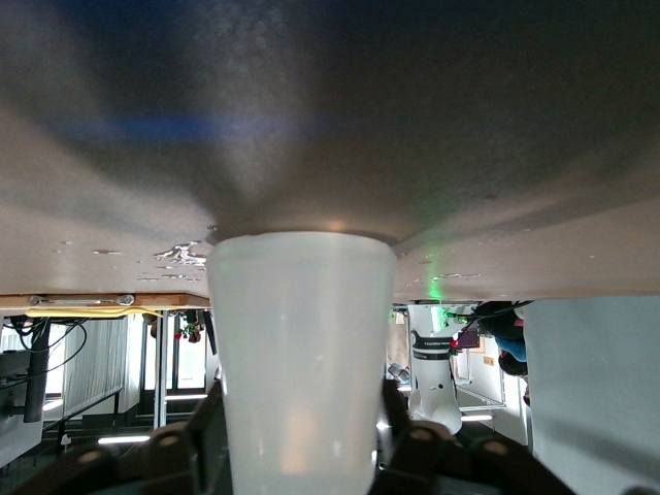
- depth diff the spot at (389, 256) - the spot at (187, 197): 1.8 in
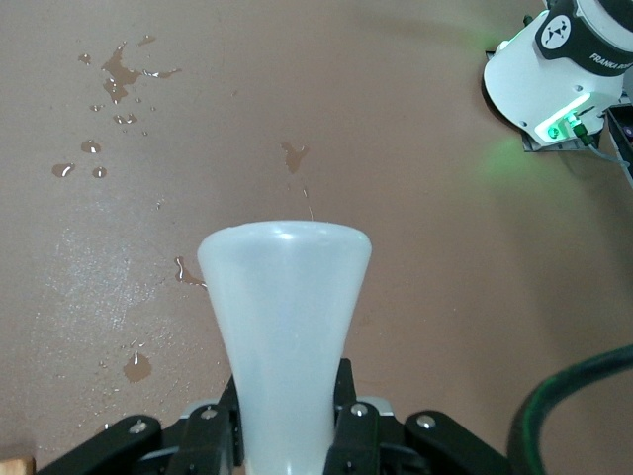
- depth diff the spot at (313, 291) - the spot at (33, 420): -6.2 in
